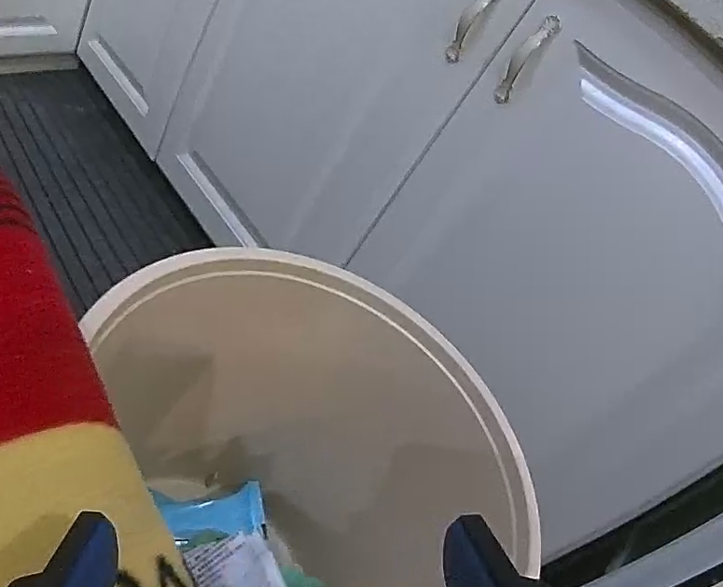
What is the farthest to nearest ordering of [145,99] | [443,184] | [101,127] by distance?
[101,127]
[145,99]
[443,184]

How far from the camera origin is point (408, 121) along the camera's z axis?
0.638 metres

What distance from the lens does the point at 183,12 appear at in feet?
2.837

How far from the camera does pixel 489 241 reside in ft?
1.973

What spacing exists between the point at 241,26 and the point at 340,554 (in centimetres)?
72.5

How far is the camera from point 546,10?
0.500m

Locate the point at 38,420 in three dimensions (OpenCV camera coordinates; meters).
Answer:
(-0.084, 0.031, 0.131)

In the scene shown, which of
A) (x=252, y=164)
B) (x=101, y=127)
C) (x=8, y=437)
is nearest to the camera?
(x=8, y=437)

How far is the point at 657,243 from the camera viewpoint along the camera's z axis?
18.90 inches

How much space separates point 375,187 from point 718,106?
405 millimetres

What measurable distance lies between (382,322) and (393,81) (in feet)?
1.248

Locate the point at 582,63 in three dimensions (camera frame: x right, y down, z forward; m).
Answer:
(0.214, -0.223, 0.491)

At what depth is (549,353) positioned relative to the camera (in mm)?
575

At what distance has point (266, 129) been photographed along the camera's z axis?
0.792 m

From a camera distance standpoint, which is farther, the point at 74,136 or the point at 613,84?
the point at 74,136

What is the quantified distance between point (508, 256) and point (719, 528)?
0.341 metres

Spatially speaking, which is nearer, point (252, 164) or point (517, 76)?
point (517, 76)

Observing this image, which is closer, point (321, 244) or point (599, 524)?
point (599, 524)

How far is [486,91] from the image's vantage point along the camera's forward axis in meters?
0.565

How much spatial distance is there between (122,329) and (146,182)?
2.717 ft

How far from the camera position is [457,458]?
35.6cm

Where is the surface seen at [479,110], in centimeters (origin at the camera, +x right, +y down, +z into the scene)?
(12.6, -19.3, 57.5)

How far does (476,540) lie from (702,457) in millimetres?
494
